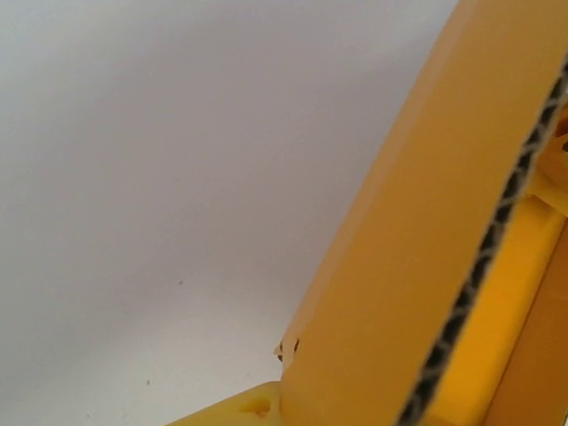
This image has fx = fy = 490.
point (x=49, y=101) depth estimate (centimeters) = 32.8
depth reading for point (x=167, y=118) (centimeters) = 32.2
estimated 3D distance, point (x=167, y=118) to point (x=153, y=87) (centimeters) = 2.7
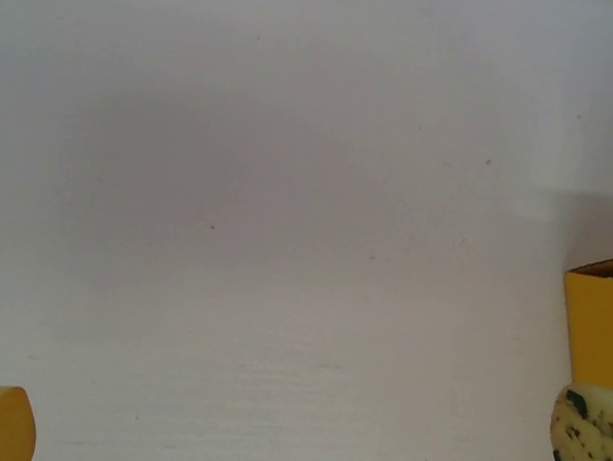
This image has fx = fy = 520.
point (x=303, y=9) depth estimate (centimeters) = 20.8
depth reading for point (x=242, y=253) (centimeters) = 18.9
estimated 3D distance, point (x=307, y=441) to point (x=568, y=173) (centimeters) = 16.4
